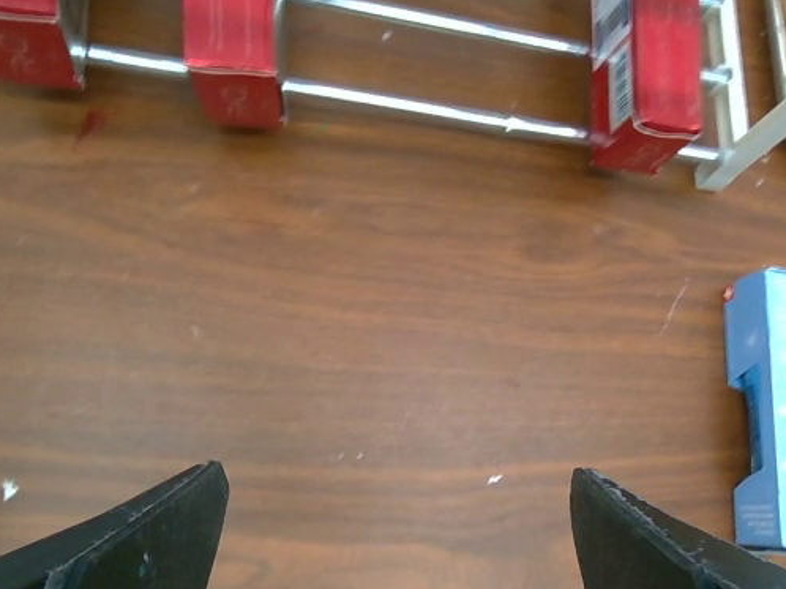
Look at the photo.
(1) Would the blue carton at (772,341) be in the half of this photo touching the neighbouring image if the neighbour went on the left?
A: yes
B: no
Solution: B
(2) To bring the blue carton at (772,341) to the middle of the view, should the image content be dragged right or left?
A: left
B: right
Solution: A
